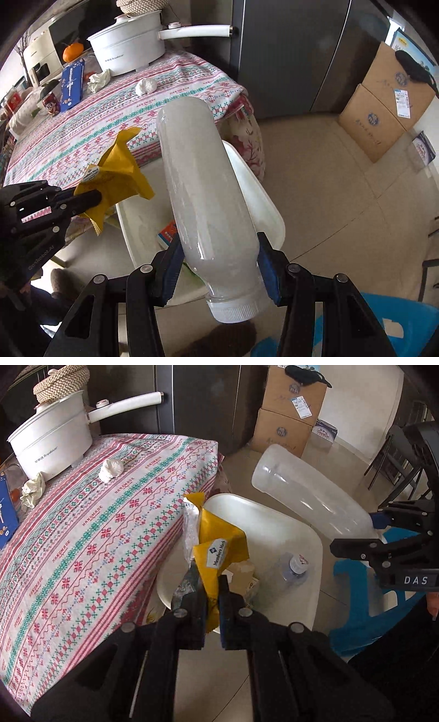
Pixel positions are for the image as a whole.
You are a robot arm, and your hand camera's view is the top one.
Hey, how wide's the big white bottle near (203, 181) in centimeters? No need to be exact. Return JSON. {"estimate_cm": 4}
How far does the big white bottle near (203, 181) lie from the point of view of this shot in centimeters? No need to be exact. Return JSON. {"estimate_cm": 10}
